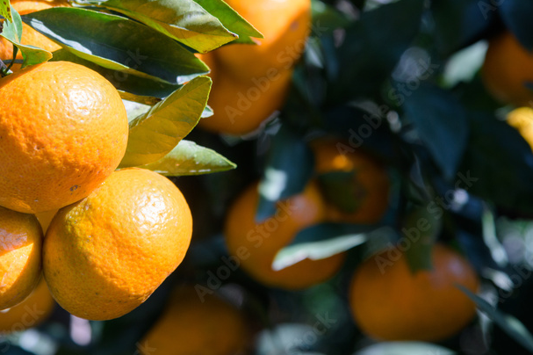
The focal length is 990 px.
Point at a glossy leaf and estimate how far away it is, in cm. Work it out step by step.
Position in the image: (118, 43)
Opposite edges: (25, 15), (205, 71)
Size in the image = √((205 − 25)² + (71 − 15)²) = 189 px
Actual size ≈ 8.3 cm
Distance = focal length × actual size ÷ size in the image = 990 × 8.3 ÷ 189 = 43.5 cm
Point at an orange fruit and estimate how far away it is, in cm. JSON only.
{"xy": [46, 137], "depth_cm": 37.8}
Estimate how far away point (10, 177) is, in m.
0.380
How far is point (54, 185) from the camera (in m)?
0.386
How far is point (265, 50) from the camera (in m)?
0.583
